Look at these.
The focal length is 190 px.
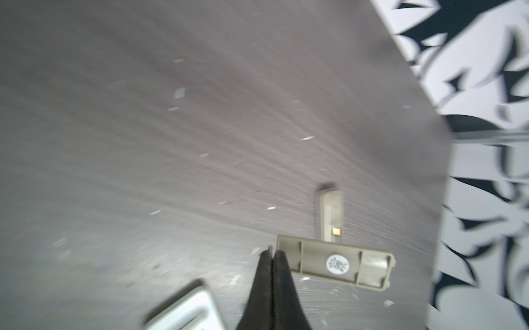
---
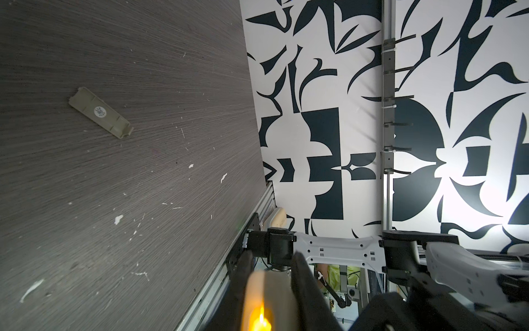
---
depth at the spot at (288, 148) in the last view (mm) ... 746
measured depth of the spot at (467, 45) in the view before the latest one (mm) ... 441
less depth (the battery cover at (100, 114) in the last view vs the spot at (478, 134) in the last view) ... battery cover at (100, 114) in the last view
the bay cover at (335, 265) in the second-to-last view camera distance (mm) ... 90
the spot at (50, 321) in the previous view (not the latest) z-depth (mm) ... 153
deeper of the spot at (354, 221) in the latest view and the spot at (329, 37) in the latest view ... spot at (354, 221) in the latest view
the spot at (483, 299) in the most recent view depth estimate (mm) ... 236
